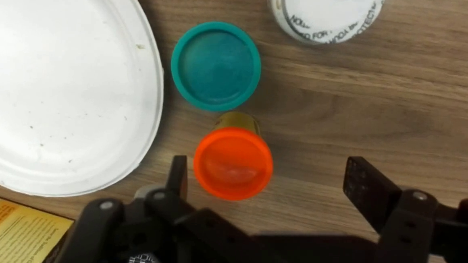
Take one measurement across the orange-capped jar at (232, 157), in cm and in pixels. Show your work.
Real size ≈ 4.6 cm
Edge pixels: (195, 176), (265, 141)
Size in the image = sqrt((265 - 195)^2 + (176 - 141)^2) = 78 px
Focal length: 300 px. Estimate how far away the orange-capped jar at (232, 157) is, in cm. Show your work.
Depth = focal length * real size / size in the image = 300 * 4.6 / 78 = 17.7 cm
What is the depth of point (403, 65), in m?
0.203
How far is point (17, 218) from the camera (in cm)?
28.1
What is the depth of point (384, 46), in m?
0.200
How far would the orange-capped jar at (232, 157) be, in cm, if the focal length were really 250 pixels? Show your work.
Depth = focal length * real size / size in the image = 250 * 4.6 / 78 = 14.7 cm
